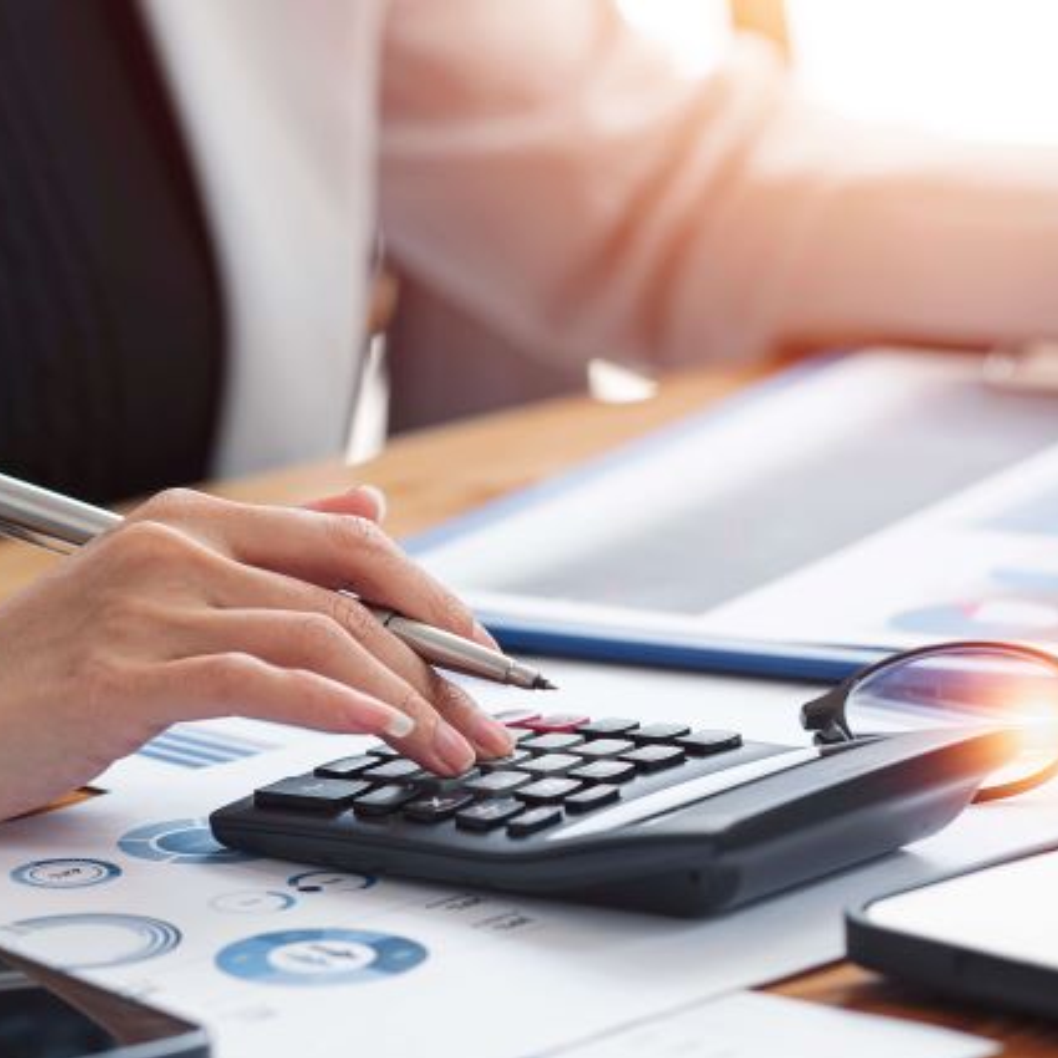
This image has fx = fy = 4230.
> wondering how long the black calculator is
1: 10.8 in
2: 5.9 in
2
